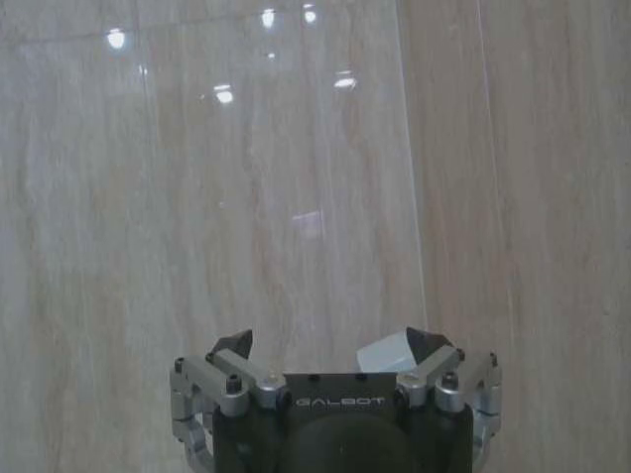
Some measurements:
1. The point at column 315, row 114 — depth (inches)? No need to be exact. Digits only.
22
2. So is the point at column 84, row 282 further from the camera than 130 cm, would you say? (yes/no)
No
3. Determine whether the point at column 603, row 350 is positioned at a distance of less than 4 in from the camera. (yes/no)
No
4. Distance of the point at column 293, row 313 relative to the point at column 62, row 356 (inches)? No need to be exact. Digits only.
15
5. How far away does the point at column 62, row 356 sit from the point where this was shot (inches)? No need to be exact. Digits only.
21
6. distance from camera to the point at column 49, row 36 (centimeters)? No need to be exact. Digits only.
53
